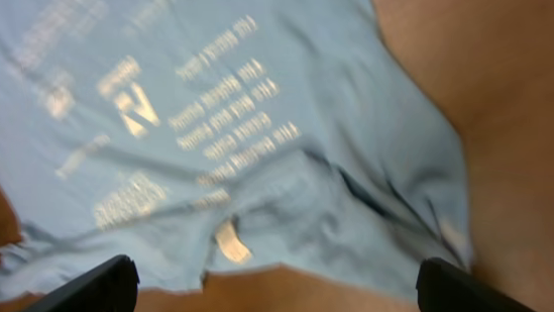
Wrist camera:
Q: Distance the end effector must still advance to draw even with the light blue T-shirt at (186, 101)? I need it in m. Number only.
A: 0.222
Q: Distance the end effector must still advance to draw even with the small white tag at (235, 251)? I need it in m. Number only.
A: 0.163
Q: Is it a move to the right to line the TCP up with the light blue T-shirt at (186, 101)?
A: no
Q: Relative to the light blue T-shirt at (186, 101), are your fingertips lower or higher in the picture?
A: lower
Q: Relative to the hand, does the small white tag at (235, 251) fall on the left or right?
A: left
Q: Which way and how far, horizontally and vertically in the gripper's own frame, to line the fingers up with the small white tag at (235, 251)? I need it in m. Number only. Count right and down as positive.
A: (-0.039, 0.134)
